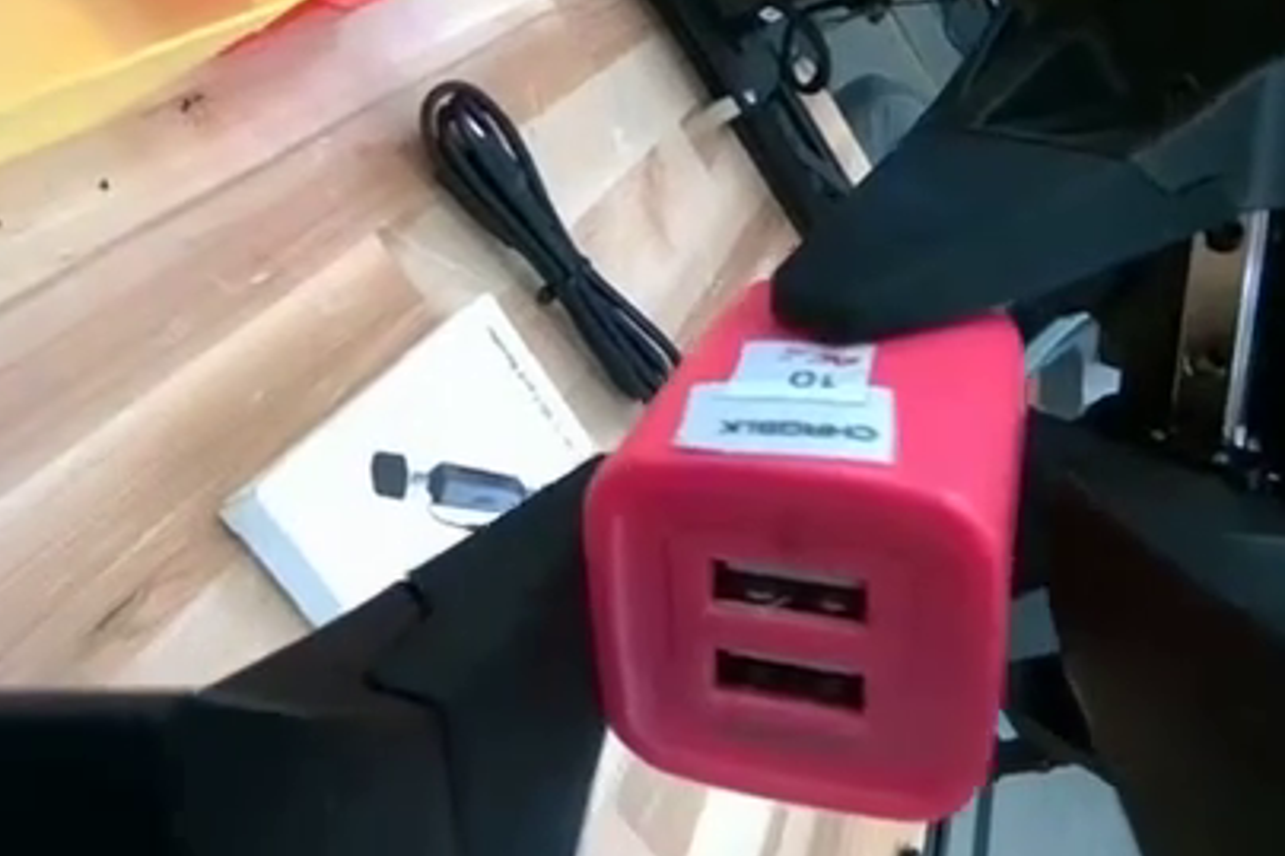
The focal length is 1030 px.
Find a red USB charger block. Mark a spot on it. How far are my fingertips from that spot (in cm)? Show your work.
Where the fingertips would meet: at (846, 506), depth: about 11.0 cm
Red USB charger block: at (809, 561), depth: about 7.7 cm
Ahead = object depth - fingertip depth = 7.7 - 11.0 = -3.3 cm
Right of the fingertips: about -0.6 cm
Down from the fingertips: about -0.1 cm
Total distance = sqrt(ahead^2 + right^2 + down^2) = sqrt((-3.3)^2 + (-0.6)^2 + (-0.1)^2) = 3.4 cm
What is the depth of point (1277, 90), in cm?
11.0
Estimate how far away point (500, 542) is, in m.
0.082
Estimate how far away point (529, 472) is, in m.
0.325
